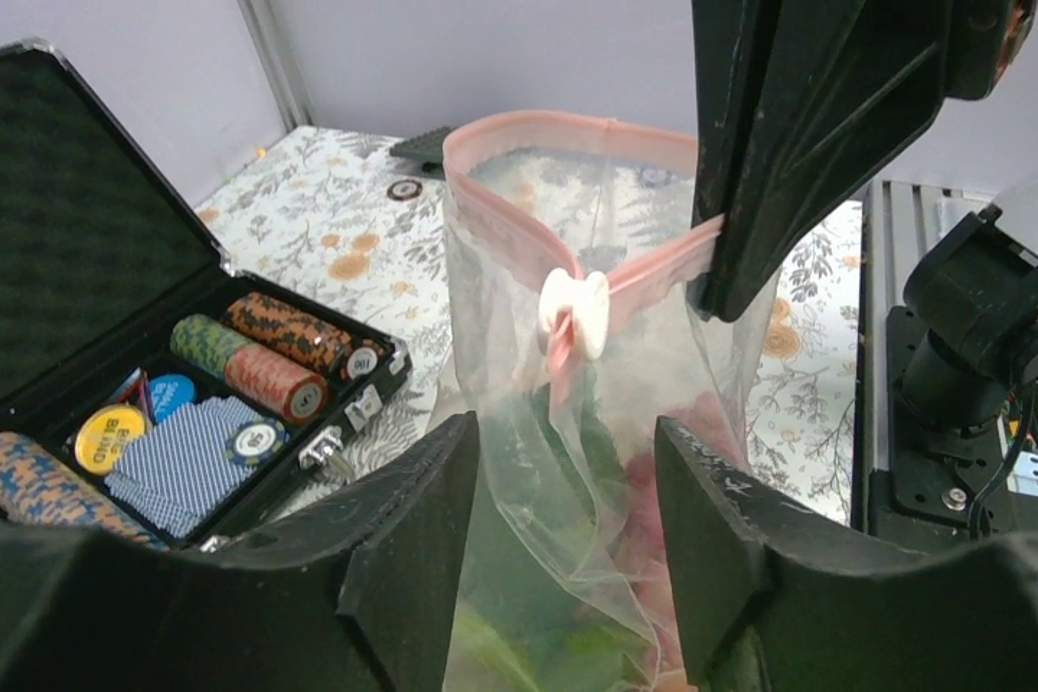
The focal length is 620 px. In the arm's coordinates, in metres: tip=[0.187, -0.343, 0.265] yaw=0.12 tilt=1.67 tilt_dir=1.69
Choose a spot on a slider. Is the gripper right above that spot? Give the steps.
Slider: pixel (575, 312)
Where the gripper would land: (563, 430)
Gap right in the image ≈ 0.005 m
Gap up in the image ≈ -0.007 m (measured parallel to the ground, though from here the point appears above the landing spot)
Image right, in the arm's axes = (cos(yaw), sin(yaw)) = (cos(0.12), sin(0.12)) = (0.993, 0.120)
Image up, in the arm's axes = (-sin(yaw), cos(yaw)) = (-0.120, 0.993)
Move = gap right × image right + gap up × image up = 0.005 × (0.993, 0.120) + (-0.007) × (-0.120, 0.993) = (0.006, -0.006) m
New position = tip + move = (0.187, -0.343) + (0.006, -0.006) = (0.193, -0.349) m
Distance to move = √(0.006² + (-0.006)²) = 0.008 m
Lined up (within 0.02 m)? 0.008 < 0.02, so yes
